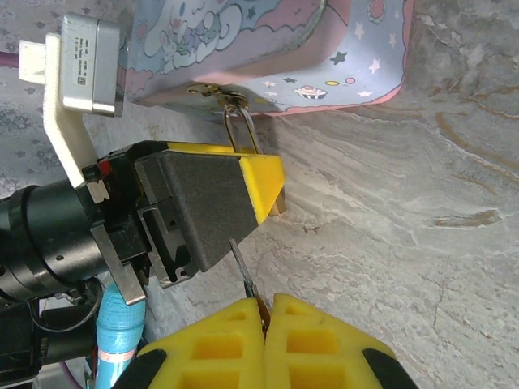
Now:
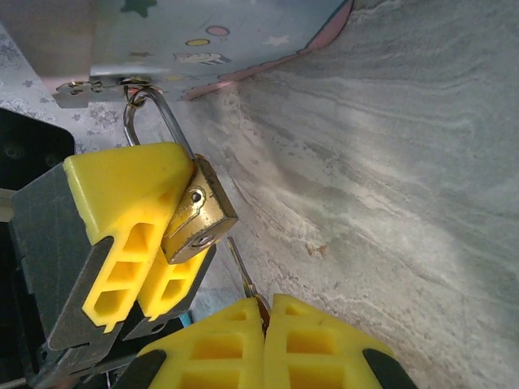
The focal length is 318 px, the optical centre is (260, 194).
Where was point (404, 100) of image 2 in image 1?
[379, 161]
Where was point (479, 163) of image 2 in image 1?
[405, 192]
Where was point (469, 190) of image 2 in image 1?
[400, 202]
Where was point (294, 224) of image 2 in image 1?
[297, 214]
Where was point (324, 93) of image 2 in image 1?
[337, 147]
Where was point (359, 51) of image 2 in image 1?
[362, 134]
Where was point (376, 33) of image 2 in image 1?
[372, 130]
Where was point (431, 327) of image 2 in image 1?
[373, 262]
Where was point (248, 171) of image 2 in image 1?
hidden
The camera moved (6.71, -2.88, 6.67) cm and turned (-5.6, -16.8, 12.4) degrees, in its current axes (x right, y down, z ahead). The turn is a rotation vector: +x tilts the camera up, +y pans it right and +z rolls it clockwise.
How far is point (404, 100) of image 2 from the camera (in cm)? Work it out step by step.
In image 1: (379, 161)
Lens distortion: small
Without the rotation = (379, 161) rotated by (5.6, 16.8, -12.4) degrees = (489, 79)
Disparity in x = 489 - 404 = 85 px
Pixels from centre = 489 - 260 = 229 px
Depth = (focal length × move right - pixels from centre × move ahead) / disparity = (318 × 6.71 - 229 × 6.67) / 85 = (2133.78 - 1527.43) / 85 = 606.35 / 85 = 7.1 cm
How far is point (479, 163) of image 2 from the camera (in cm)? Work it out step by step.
In image 1: (405, 192)
Lens distortion: small
Without the rotation = (405, 192) rotated by (5.6, 16.8, -12.4) degrees = (533, 107)
Disparity in y = 107 - 163 = -56 px
Pixels from centre = 107 - 194 = -87 px
Depth = (focal length × move down - pixels from centre × move ahead) / disparity = (318 × (-2.88) - (-87) × 6.67) / (-56) = (-915.84 - (-580.29)) / (-56) = -335.55 / (-56) = 6.0 cm
